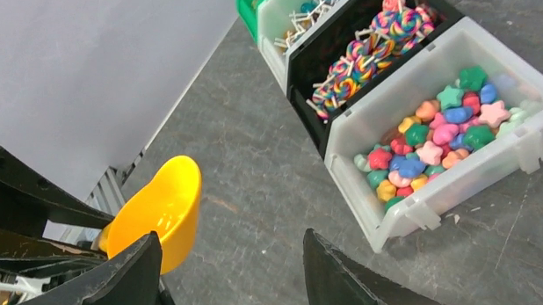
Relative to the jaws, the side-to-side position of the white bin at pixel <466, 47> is 0.20 metres to the right.
